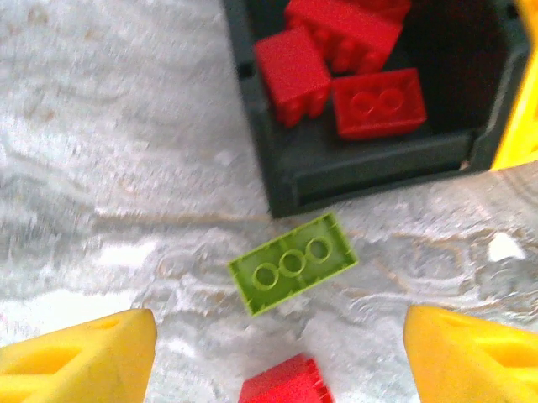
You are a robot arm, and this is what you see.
breadth of the red lego at <380, 104> - 4.9 cm
the red lego at <380, 104> range from camera - 18.8 cm
